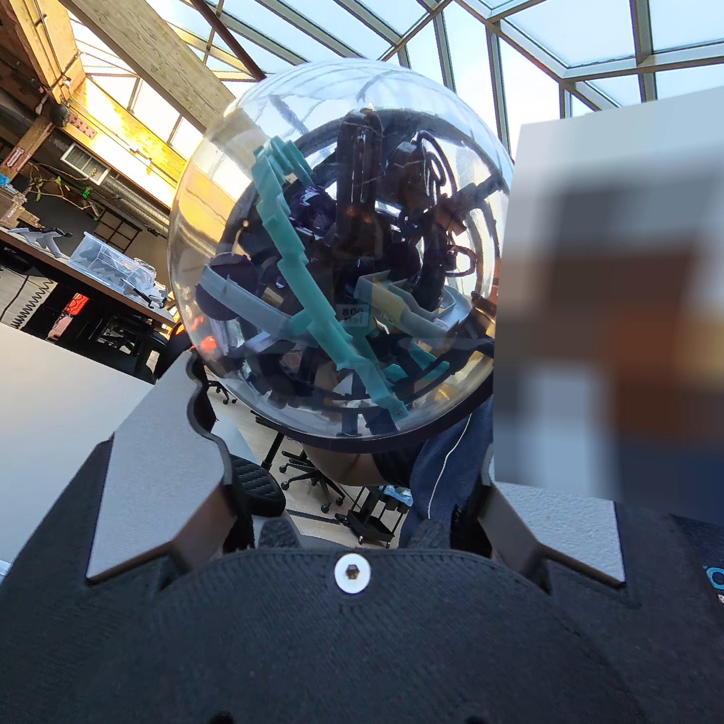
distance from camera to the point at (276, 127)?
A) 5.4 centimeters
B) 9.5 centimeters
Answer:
B
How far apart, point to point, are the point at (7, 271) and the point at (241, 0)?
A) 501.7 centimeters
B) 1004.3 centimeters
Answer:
A
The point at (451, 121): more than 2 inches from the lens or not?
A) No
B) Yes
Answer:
B
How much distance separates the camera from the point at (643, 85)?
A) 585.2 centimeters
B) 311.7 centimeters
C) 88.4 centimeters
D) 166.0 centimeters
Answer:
B
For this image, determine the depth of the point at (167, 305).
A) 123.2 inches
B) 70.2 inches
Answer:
A
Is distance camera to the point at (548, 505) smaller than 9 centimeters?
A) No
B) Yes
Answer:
B
